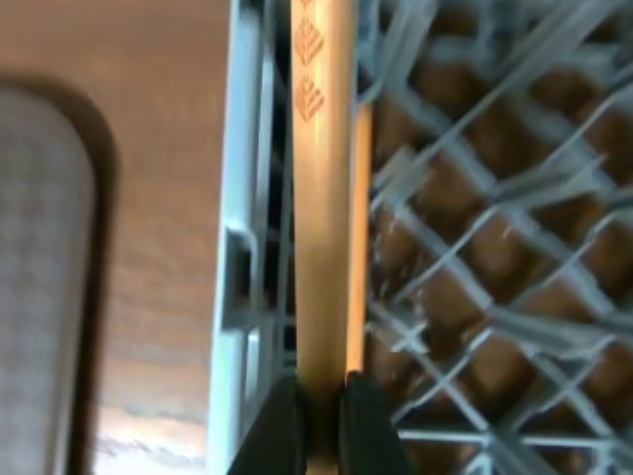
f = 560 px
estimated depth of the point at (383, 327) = 252 millimeters
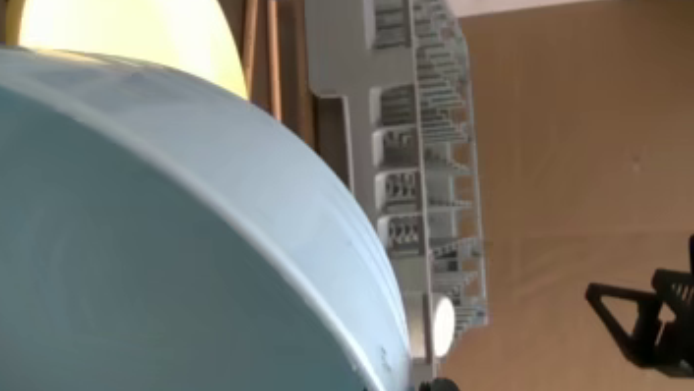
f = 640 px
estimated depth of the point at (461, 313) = 959 millimeters
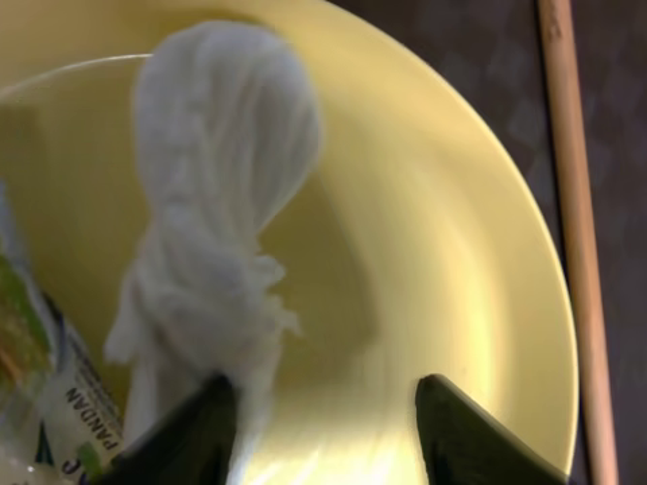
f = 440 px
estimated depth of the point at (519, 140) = 127 millimeters
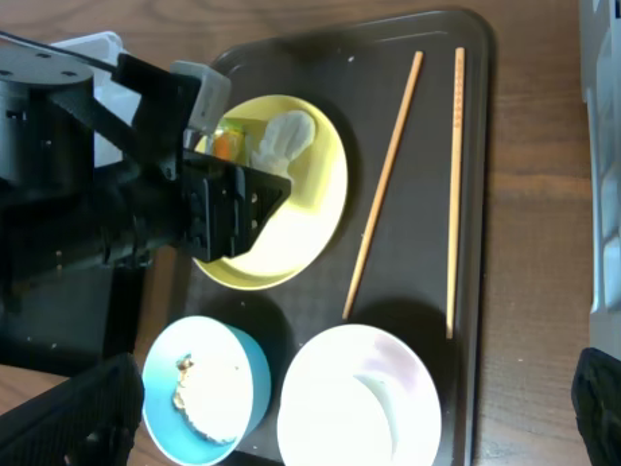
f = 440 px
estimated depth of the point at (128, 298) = 472 millimeters
